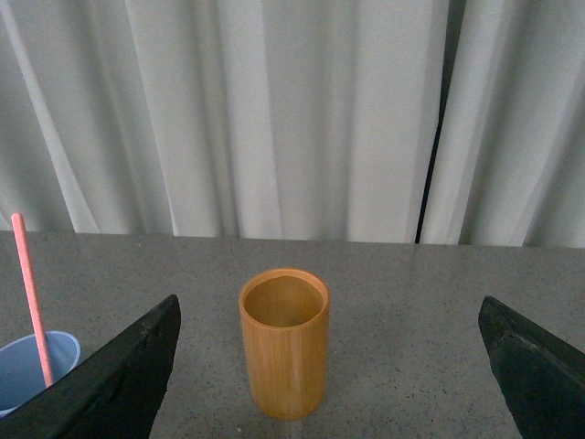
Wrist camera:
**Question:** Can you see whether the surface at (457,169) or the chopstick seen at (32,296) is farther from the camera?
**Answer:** The surface at (457,169)

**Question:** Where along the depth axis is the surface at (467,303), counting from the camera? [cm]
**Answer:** ~50.3 cm

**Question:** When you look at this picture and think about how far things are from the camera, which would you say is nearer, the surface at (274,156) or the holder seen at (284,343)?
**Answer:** The holder seen at (284,343)

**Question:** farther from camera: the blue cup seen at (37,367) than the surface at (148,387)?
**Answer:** Yes

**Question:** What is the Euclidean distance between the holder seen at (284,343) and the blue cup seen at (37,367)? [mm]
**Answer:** ~231 mm

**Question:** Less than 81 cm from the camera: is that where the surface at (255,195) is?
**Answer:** Yes

